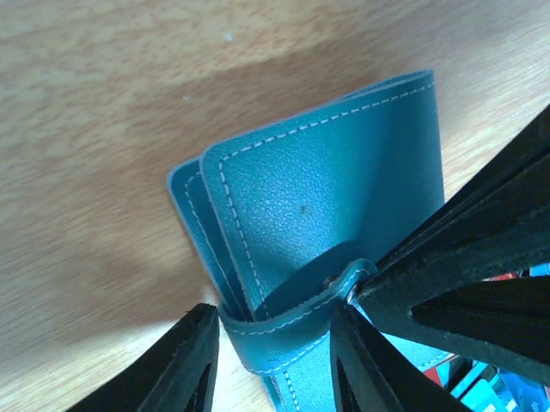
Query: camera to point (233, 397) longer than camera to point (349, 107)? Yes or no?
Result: Yes.
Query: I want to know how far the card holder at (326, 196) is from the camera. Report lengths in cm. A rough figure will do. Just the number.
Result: 8
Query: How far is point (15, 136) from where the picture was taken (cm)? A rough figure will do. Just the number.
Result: 7
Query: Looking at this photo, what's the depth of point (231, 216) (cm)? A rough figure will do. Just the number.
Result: 8
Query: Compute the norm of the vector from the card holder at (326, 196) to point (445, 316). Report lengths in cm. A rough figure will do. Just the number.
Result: 4
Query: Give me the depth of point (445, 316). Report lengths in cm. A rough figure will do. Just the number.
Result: 9
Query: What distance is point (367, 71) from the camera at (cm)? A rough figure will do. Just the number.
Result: 10
